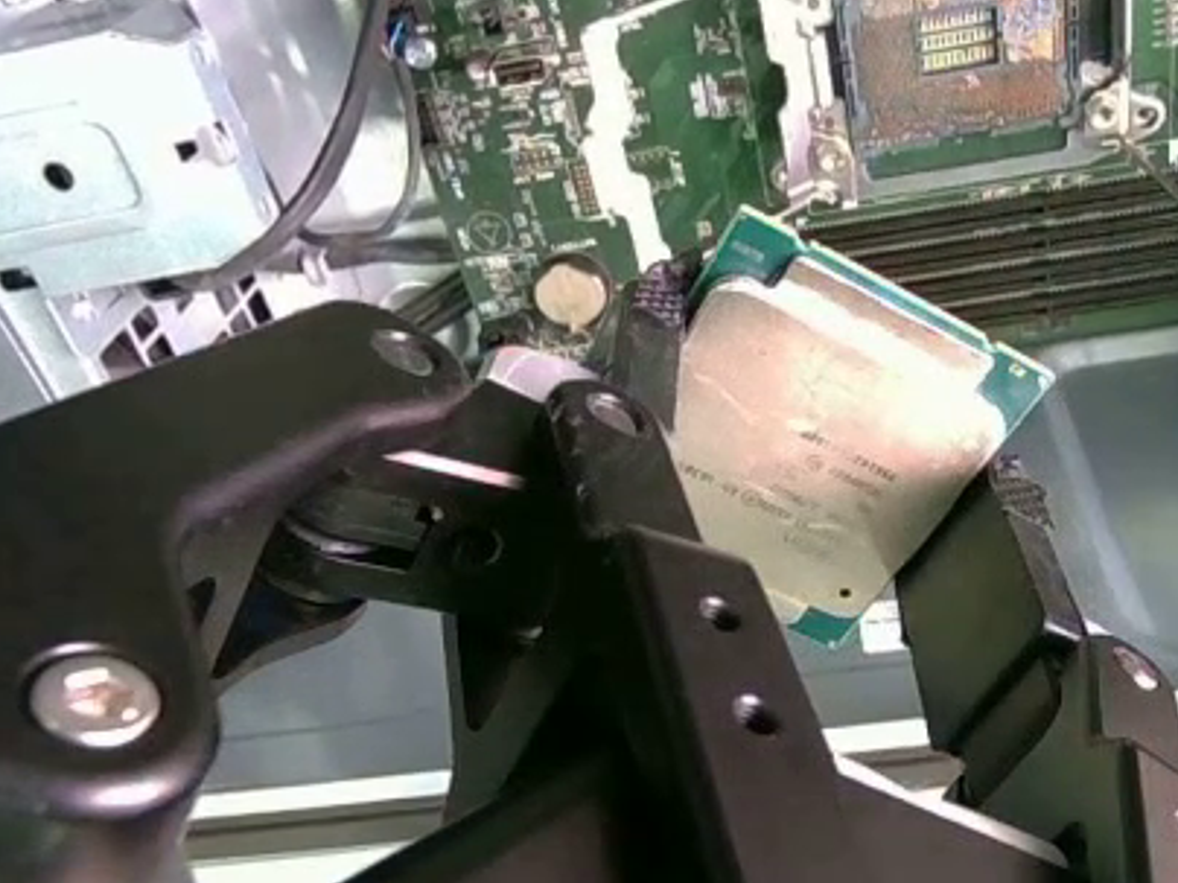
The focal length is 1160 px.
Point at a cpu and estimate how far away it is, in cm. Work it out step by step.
Location: (829, 424)
Edge pixels: (680, 338), (944, 515)
Apparent size = sqrt((944 - 680)^2 + (515 - 338)^2) = 318 px
Real size: about 4.2 cm
Depth = focal length * real size / apparent size = 1160 * 4.2 / 318 = 15.3 cm
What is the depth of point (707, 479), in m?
0.152
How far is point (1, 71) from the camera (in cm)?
21.8
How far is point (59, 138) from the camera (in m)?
0.225
